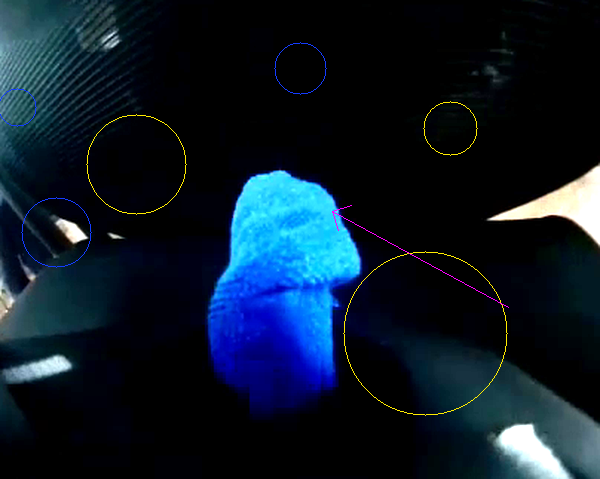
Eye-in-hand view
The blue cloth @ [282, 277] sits 2.9 in from the camera.
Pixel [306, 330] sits 3.1 in from the camera.
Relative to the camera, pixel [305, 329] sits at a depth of 3.1 in.
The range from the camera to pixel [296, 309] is 3.1 in.
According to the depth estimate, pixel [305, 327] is 3.1 in from the camera.
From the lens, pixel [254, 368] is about 2.9 in away.
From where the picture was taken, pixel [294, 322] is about 3.1 in away.
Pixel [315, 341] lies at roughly 3.1 in from the camera.
